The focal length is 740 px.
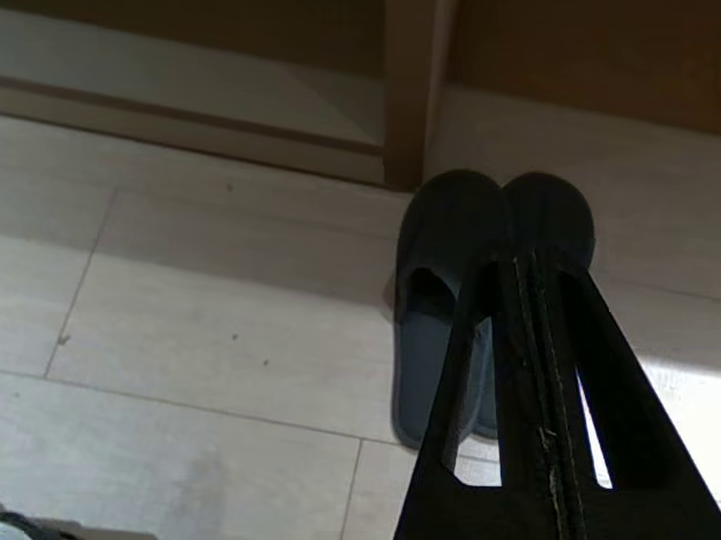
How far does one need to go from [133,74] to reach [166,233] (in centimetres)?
15.0

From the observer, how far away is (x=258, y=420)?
67.6 centimetres

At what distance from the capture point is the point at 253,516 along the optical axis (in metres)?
0.646

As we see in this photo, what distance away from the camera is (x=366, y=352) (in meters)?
0.694

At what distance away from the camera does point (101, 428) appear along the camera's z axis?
681 millimetres

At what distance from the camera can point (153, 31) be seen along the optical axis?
739 mm

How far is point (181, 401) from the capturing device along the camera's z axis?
0.687 metres

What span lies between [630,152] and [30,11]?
60.6cm

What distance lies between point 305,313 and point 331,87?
21.5 centimetres

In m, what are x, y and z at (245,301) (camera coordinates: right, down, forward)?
(-0.106, 0.030, 0.717)

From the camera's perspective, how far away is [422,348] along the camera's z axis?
0.669m

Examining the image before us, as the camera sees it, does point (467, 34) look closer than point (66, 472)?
No

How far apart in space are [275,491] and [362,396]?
0.363 ft

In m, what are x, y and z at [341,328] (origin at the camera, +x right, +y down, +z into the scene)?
(-0.017, 0.055, 0.703)

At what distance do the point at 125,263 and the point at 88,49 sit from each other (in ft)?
0.664

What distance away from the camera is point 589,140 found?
0.760 meters

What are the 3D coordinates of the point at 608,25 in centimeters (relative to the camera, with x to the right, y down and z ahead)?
(27.9, -27.7, 80.7)

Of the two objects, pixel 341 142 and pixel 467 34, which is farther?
pixel 467 34

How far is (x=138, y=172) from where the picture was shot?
30.34 inches

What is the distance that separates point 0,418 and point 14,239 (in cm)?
17.1

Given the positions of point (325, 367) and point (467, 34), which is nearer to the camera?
point (325, 367)
